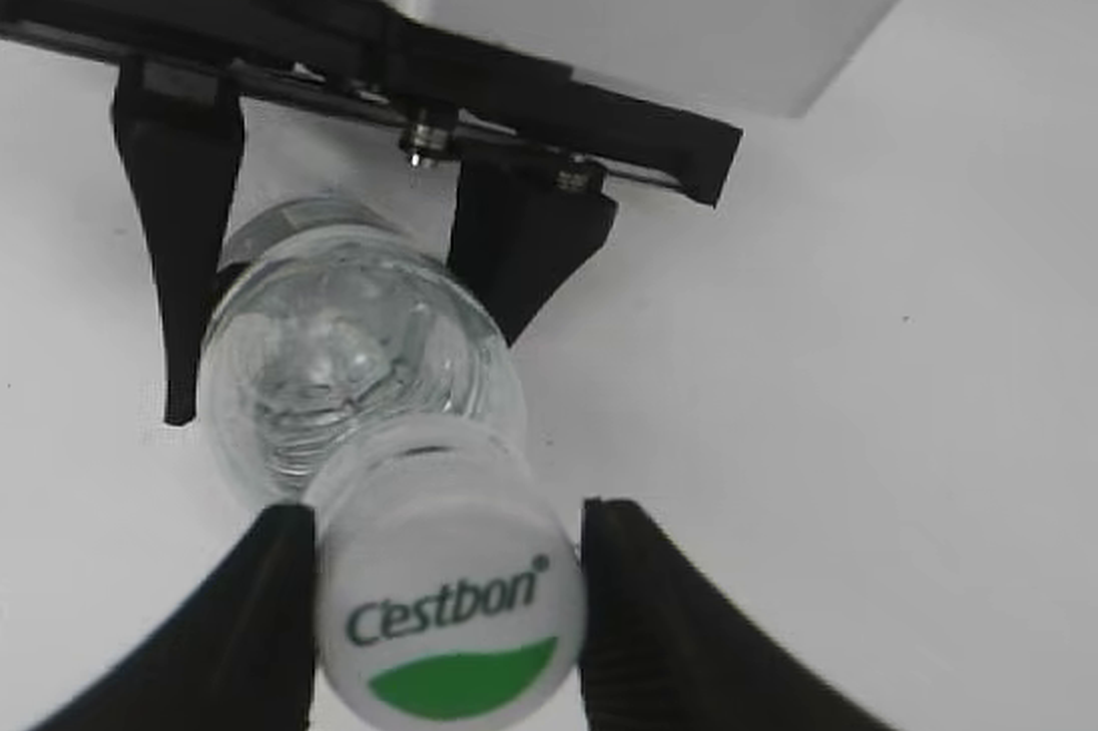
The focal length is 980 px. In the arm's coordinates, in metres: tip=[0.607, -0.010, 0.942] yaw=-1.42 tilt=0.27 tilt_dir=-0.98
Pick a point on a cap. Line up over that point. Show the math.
Cap: at (447, 625)
Going straight down, the gripper lands at: (452, 582)
Gap right in the image: about -0.004 m
Gap up in the image: about 0.004 m
Image right, in the arm's axes = (cos(yaw), sin(yaw)) = (cos(-1.42), sin(-1.42)) = (0.150, -0.989)
Image up, in the arm's axes = (-sin(yaw), cos(yaw)) = (0.989, 0.150)
Move = gap right * image right + gap up * image up = -0.004 * (0.150, -0.989) + 0.004 * (0.989, 0.150) = (0.003, 0.005) m
Target = tip + move = (0.607, -0.010) + (0.003, 0.005) = (0.610, -0.005) m
Length of the move = sqrt(0.003^2 + 0.005^2) = 0.006 m
Already lined up (within 0.02 m)? 0.006 < 0.02, so yes
